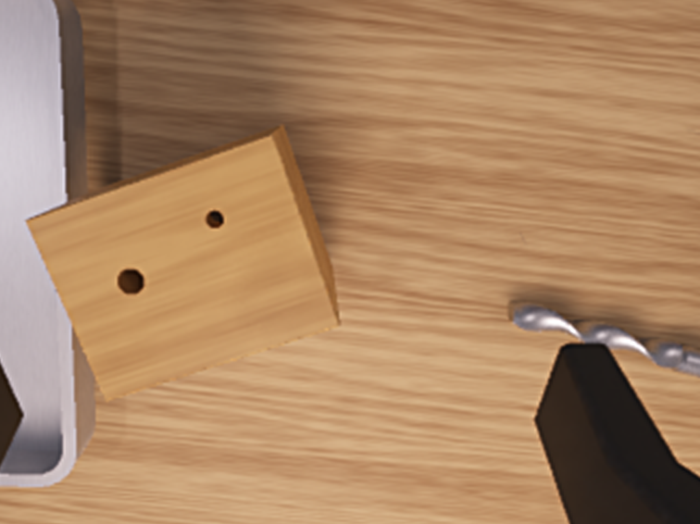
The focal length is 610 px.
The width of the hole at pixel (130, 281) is 8 mm.
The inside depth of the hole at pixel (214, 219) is 10 mm.
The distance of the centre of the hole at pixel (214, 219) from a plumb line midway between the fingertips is 28 mm.
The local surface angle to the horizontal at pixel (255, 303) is 0°.
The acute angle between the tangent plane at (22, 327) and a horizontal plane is 0°.
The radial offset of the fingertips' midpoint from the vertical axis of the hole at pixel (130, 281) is 46 mm.
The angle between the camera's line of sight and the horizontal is 75°.
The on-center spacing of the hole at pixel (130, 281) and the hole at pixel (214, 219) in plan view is 31 mm.
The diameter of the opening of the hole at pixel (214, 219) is 5 mm.
